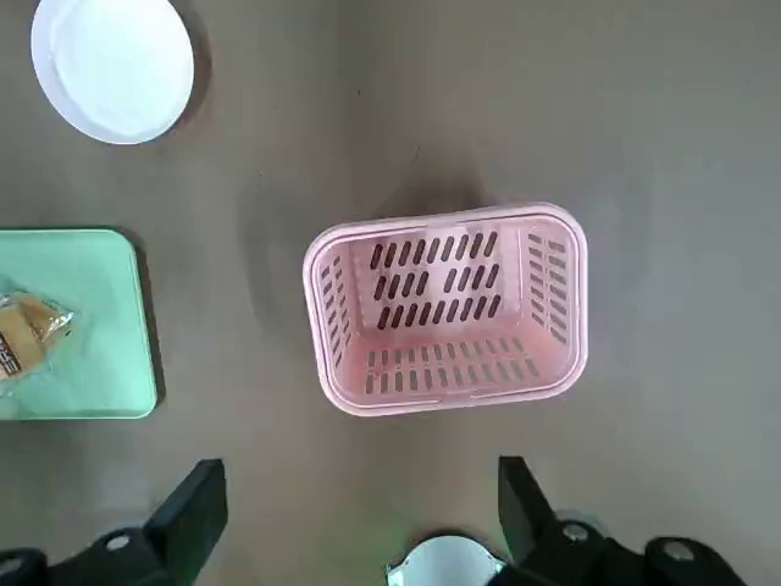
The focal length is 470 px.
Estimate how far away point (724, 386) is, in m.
0.641
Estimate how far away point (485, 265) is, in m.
0.605
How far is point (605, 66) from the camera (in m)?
0.543
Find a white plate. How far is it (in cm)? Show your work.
Pixel: (112, 60)
Opposite edges: (35, 72), (193, 72)
Size in the image = 193 − 35 = 158 px
Real size ≈ 18.4 cm
Distance from the camera = focal length × real size ÷ size in the image = 470 × 18.4 ÷ 158 = 54.7 cm
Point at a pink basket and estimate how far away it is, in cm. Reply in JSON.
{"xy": [454, 310], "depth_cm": 62.1}
